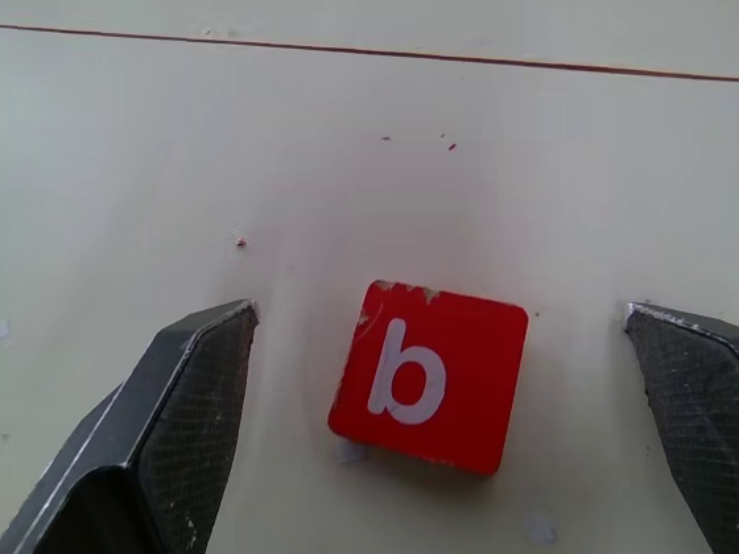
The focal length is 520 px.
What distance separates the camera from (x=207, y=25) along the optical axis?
0.161m

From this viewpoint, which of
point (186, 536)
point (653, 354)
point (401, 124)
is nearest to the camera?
point (186, 536)

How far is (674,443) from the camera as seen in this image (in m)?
0.083

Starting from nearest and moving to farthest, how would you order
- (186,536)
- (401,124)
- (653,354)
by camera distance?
(186,536) < (653,354) < (401,124)

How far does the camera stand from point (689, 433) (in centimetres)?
7.9

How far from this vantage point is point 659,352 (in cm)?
8.8

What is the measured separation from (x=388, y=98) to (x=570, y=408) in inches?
3.51

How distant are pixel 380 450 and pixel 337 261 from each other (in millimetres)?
42

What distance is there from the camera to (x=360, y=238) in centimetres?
12.0

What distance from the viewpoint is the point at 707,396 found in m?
0.075

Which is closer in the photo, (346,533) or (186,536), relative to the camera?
(186,536)

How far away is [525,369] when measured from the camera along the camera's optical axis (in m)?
0.104

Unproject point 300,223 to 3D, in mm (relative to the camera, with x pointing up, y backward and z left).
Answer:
(13, -124, 17)

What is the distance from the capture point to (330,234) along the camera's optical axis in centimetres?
12.2

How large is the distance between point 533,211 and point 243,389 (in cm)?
7.4

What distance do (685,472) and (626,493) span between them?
0.55 inches

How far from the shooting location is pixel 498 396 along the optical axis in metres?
0.090

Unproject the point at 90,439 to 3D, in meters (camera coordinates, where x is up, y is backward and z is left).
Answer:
(-0.019, -0.059, 0.032)

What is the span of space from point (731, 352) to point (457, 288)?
0.051 metres

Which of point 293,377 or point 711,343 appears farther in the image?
point 293,377

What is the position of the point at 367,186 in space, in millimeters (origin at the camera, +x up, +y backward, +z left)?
(22, -127, 1)

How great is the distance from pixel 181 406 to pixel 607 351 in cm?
8.1

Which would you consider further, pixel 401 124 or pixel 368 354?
pixel 401 124
